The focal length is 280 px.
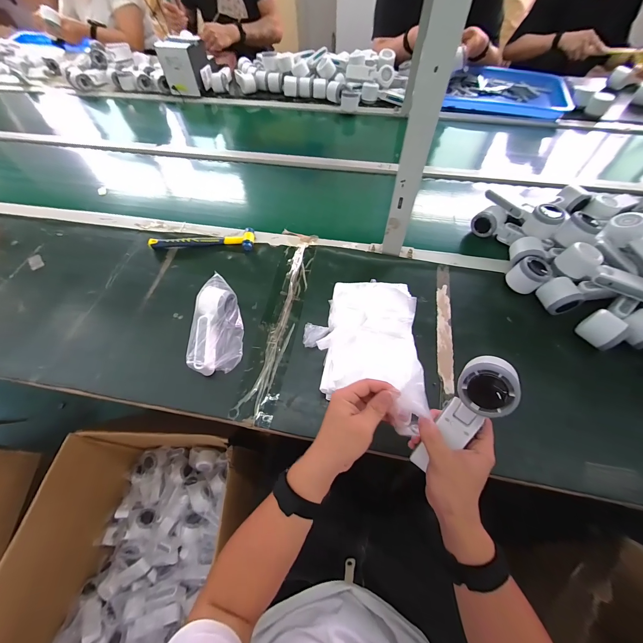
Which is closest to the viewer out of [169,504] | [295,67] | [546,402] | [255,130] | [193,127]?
[546,402]

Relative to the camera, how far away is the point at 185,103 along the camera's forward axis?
1.101 meters

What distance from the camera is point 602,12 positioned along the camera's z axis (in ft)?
3.596

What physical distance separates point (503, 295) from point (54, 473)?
3.808 ft

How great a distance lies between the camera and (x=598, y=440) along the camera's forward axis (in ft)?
1.719

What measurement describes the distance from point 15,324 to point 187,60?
1.008 meters

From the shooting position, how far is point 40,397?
1.171 m

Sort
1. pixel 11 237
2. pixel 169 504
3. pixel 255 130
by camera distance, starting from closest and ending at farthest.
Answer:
pixel 11 237 < pixel 169 504 < pixel 255 130

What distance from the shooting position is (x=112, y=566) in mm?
805

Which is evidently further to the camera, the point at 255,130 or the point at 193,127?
the point at 255,130

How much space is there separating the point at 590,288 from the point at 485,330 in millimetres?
197

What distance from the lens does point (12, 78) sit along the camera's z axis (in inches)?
48.90

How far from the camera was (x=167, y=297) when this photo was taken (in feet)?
2.003

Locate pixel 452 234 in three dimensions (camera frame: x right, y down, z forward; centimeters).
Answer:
(32.1, -21.3, 69.7)

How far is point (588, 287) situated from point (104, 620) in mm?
1385

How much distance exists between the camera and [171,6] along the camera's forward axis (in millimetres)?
1118

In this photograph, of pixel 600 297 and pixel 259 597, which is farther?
pixel 600 297

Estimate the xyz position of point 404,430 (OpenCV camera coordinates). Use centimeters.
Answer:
(10.4, 13.8, 35.8)

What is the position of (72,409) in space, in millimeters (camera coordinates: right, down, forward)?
(-1036, 366, 1184)

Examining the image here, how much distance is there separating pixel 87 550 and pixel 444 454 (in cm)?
110.6

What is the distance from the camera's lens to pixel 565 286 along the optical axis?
20.73 inches

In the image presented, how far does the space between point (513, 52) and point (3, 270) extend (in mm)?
1932

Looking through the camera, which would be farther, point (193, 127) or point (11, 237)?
point (193, 127)
